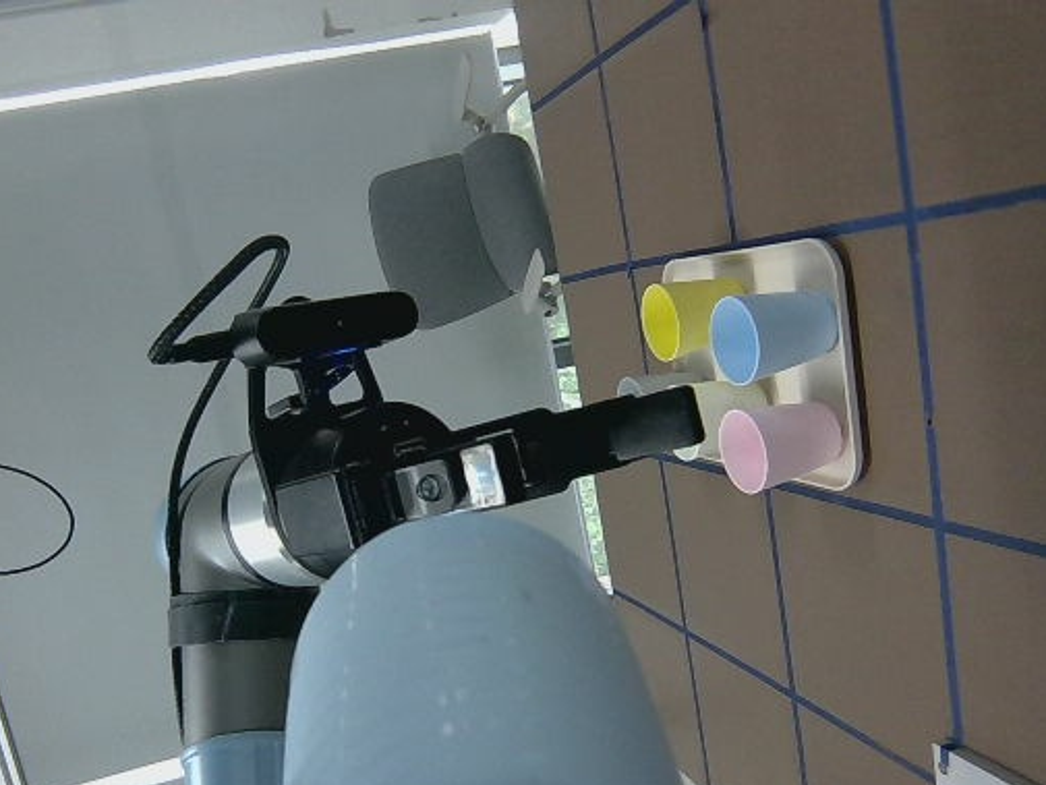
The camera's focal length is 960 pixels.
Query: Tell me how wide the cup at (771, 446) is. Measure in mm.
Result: 64
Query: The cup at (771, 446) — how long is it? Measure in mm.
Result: 100
